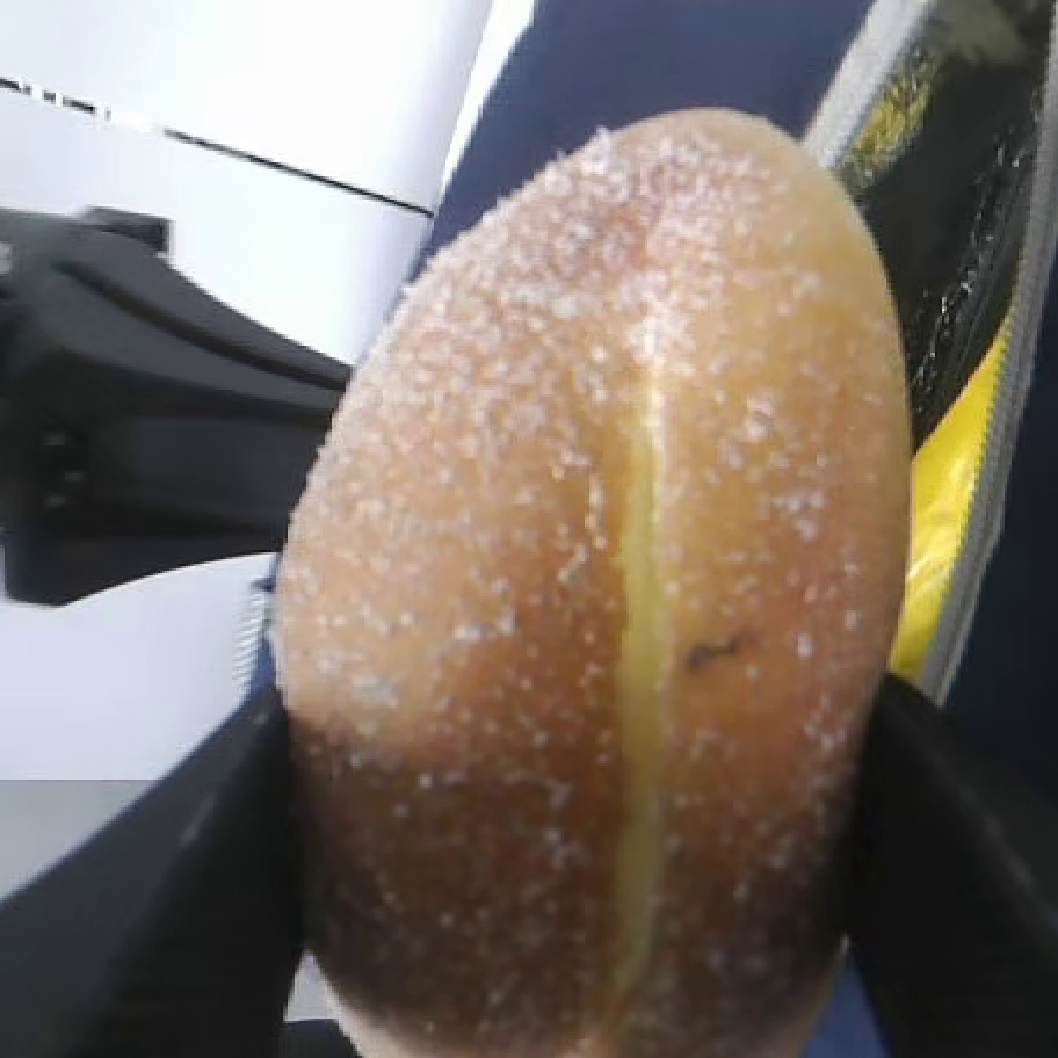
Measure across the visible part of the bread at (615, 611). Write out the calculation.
Actual size: about 5.9 cm
Endpoints: (277, 611), (896, 611)
Size in the image = 896 - 277 = 619 px
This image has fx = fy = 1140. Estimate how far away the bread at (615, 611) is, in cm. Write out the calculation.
Distance = focal length * actual size / size in the image = 1140 * 5.9 / 619 = 10.9 cm
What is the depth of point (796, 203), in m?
0.111
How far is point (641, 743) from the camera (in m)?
0.099
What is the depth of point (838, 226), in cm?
11.2
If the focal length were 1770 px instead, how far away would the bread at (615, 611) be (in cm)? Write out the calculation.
Distance = focal length * actual size / size in the image = 1770 * 5.9 / 619 = 16.9 cm
